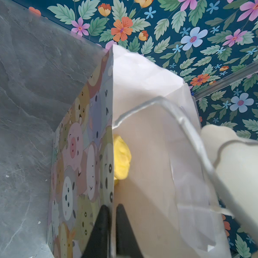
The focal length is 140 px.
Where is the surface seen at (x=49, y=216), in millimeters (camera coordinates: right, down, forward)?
(-148, 152, 252)

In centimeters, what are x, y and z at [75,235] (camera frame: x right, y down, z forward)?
(-5.5, 10.3, 14.1)

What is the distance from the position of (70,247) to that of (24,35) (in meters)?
0.446

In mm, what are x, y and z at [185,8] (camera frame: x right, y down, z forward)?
(171, -344, 466)

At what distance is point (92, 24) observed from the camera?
1.496 ft

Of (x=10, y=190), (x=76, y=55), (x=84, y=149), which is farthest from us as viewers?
(x=76, y=55)

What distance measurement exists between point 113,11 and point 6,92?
0.370 meters

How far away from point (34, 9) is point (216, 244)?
0.609 m

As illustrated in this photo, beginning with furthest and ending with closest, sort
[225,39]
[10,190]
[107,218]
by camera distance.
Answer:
1. [225,39]
2. [10,190]
3. [107,218]

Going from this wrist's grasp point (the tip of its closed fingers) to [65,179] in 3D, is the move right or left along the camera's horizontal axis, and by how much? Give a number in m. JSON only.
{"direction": "left", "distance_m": 0.076}

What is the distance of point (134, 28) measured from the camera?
493 millimetres

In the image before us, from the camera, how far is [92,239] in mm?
64

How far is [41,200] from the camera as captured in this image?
273 mm

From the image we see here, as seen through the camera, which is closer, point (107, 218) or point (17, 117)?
point (107, 218)

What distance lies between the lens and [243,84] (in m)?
0.753

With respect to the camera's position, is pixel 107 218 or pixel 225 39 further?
pixel 225 39

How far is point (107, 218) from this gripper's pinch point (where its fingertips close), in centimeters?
1.6

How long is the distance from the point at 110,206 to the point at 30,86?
35.2 centimetres

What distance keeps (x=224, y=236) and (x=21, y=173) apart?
0.326m

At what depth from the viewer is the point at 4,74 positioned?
291 mm

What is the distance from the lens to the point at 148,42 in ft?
1.796

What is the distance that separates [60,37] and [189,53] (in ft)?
1.636

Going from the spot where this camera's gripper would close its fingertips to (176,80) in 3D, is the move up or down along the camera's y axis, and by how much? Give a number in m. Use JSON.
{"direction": "up", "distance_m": 0.105}

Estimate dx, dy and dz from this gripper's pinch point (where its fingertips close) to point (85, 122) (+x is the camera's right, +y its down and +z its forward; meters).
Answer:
(-0.032, -0.057, 0.046)

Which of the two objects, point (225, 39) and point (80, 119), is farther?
point (225, 39)

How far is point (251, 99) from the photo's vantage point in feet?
2.373

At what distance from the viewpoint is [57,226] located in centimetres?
20.0
